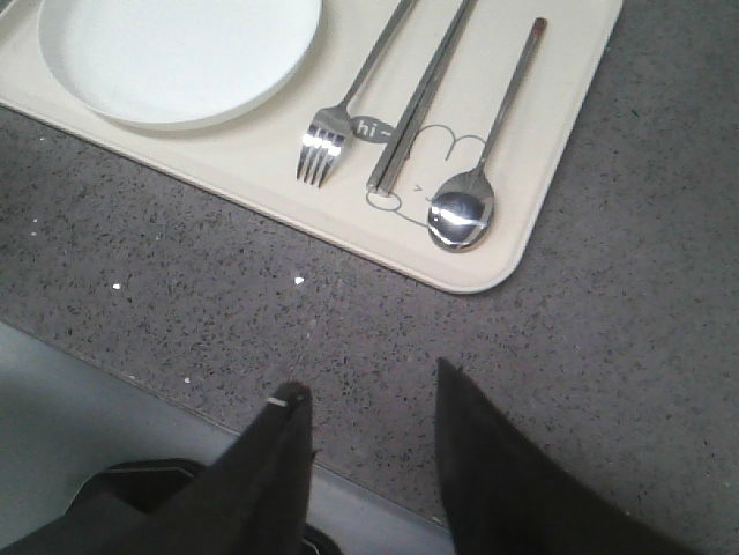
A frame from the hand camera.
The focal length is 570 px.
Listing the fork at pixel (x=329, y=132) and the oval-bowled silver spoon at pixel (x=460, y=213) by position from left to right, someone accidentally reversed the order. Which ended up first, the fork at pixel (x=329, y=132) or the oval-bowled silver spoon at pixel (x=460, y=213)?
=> the oval-bowled silver spoon
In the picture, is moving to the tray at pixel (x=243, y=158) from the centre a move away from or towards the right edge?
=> away from
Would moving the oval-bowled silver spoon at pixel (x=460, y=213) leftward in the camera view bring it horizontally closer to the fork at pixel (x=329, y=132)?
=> yes
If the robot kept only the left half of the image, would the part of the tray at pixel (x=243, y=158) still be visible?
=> yes
